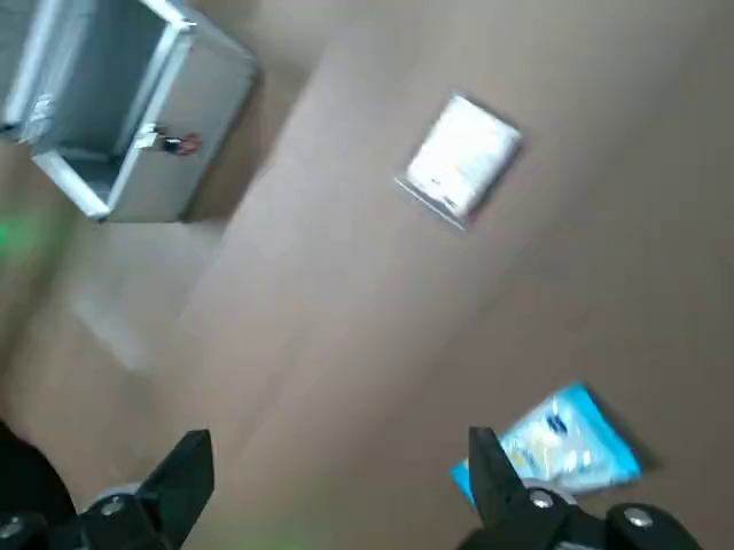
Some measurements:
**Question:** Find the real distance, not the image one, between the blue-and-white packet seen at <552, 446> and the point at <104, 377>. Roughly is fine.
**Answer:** Somewhere around 681 millimeters.

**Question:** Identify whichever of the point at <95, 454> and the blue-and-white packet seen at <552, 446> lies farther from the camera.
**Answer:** The point at <95, 454> is more distant.

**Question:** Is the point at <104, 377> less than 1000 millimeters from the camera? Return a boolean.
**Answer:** true

